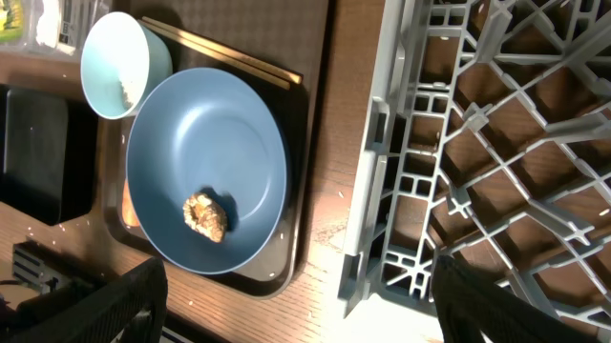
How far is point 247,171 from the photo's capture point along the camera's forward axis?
1.088 feet

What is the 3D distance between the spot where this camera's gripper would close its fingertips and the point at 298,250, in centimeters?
22.9

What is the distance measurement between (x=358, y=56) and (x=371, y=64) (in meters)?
0.015

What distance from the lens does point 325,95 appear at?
0.298m

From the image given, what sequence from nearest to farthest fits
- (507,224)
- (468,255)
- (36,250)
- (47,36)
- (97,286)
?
(507,224)
(468,255)
(47,36)
(97,286)
(36,250)

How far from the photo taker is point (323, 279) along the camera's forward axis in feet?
1.014

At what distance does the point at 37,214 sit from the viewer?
48.5 centimetres

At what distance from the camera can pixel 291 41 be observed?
0.306 m

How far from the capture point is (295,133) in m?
0.309

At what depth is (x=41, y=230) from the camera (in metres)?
0.524

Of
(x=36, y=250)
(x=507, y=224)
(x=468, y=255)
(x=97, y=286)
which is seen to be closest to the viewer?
(x=507, y=224)

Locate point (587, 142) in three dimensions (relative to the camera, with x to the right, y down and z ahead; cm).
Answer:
(20.0, -1.9, 21.6)

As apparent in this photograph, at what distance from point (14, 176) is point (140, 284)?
25.74 inches

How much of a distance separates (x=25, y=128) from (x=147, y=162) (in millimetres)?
342

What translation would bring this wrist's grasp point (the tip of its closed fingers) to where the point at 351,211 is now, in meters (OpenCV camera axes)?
(0.030, -0.009, 0.093)

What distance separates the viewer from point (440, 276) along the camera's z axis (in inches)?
3.62

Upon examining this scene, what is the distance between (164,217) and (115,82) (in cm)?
19.6

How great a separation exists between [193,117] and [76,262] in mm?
339

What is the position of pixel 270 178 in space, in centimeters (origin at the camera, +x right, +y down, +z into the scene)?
(-3.3, 0.9, 31.9)

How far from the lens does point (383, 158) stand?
20.5cm

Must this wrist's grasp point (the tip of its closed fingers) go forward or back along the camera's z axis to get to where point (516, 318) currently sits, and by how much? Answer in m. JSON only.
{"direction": "back", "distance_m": 0.034}

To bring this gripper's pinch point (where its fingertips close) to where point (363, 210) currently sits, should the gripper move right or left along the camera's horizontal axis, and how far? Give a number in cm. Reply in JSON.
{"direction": "right", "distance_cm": 3.6}

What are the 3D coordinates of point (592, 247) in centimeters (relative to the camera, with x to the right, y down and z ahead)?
(19.0, 5.1, 20.2)

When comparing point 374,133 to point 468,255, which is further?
point 468,255

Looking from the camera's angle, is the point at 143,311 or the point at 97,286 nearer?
the point at 143,311

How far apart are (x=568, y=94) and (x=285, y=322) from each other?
32.0 centimetres
